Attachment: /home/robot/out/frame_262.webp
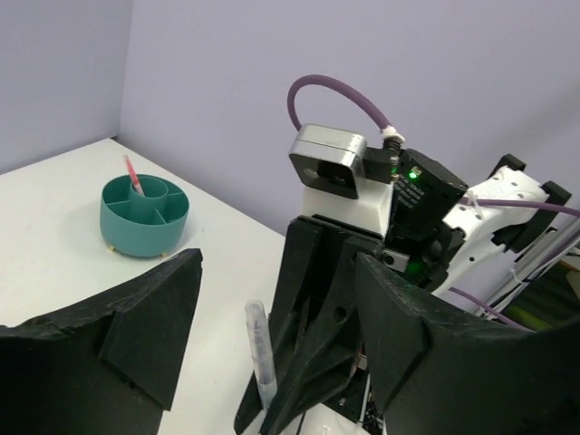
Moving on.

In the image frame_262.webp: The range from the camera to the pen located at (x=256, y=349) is 174 millimeters.
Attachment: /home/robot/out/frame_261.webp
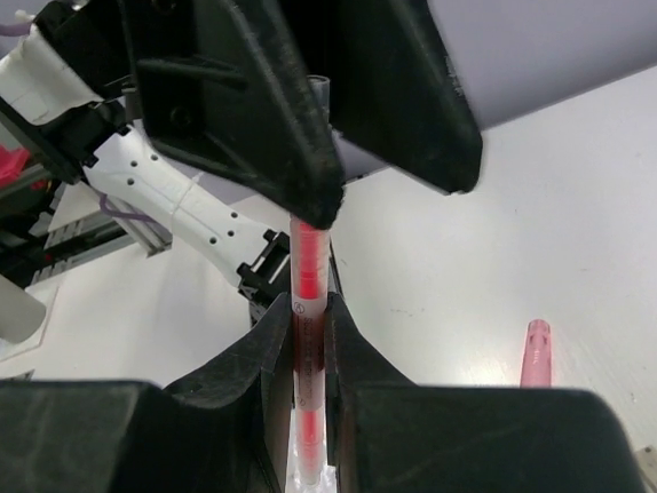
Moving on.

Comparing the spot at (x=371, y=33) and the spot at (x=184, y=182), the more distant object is the spot at (x=184, y=182).
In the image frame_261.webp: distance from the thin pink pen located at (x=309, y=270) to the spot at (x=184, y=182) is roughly 379 millimeters
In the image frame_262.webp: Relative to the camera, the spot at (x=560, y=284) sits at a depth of 3158 millimeters.
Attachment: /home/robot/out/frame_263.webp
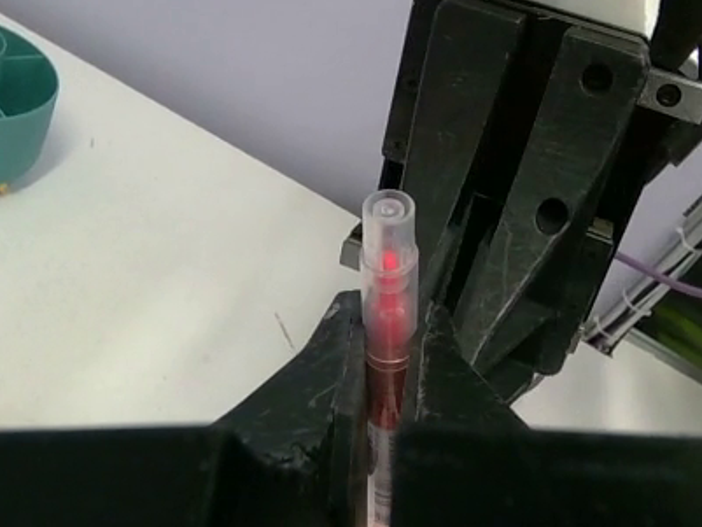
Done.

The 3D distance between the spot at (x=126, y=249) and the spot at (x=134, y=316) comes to 76 millimeters.
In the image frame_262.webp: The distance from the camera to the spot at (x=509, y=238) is 483 millimeters.
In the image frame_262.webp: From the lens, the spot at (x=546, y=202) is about 444 millimeters away.
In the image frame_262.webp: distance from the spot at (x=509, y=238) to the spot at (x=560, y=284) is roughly 3462 millimeters
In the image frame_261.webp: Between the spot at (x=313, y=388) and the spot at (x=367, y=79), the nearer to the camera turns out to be the spot at (x=367, y=79).
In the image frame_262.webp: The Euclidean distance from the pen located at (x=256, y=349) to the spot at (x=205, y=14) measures 751 millimeters.
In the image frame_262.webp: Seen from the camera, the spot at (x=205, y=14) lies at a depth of 724 millimeters.
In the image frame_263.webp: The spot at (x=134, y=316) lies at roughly 597 millimeters from the camera.
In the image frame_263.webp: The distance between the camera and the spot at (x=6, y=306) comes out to 553 millimeters.
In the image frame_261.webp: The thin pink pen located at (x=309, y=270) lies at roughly 116 millimeters from the camera.
